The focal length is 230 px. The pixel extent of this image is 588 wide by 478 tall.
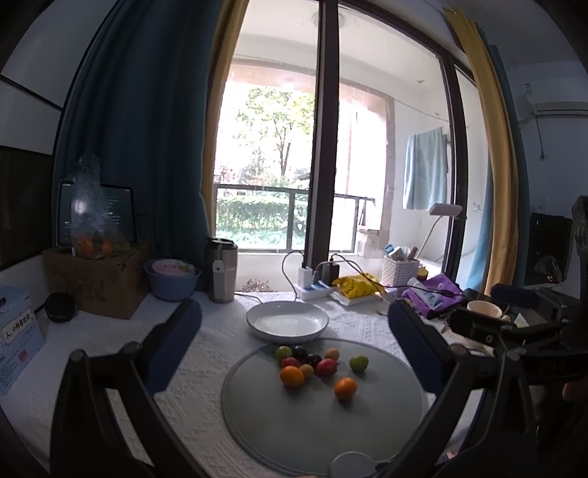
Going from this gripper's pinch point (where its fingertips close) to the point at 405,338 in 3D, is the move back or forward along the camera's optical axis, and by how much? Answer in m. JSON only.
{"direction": "back", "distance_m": 0.044}

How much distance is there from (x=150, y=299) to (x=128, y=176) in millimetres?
351

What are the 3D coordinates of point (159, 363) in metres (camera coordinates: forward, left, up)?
(0.066, 0.051, -0.049)

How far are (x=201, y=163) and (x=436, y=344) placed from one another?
554mm

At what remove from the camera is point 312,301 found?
2.041ft

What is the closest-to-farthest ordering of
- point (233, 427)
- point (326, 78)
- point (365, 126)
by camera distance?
point (233, 427) < point (326, 78) < point (365, 126)

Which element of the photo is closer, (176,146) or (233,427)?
(233,427)

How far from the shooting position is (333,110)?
27.05 inches

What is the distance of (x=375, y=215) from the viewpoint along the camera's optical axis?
234.1 cm

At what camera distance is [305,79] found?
3.367 ft

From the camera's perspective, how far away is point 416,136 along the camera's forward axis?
1.666 meters

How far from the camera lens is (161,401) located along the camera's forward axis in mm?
207

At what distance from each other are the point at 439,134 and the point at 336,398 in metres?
1.953

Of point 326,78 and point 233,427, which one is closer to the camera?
point 233,427

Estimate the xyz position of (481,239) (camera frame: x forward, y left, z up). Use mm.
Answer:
(990, -1125, -11)

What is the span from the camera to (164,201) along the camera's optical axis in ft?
1.828

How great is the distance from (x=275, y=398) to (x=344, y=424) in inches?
4.12

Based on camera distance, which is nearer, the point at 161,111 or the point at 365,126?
the point at 161,111

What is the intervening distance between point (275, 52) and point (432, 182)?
150.2 centimetres

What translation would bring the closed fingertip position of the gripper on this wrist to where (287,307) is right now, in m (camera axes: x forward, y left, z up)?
(0.405, 0.010, -0.138)

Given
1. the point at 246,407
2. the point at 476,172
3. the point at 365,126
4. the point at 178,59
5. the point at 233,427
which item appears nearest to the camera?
the point at 233,427

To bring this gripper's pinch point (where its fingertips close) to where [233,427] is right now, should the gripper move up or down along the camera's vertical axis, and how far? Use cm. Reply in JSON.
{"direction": "down", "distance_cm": 19.8}

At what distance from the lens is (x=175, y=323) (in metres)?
0.083

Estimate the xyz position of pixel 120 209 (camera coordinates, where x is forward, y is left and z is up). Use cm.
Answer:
(47.5, 46.3, 7.4)

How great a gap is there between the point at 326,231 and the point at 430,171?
1.413m

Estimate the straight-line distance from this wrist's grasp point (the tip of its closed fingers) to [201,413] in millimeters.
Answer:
240

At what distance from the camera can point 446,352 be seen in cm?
6.3
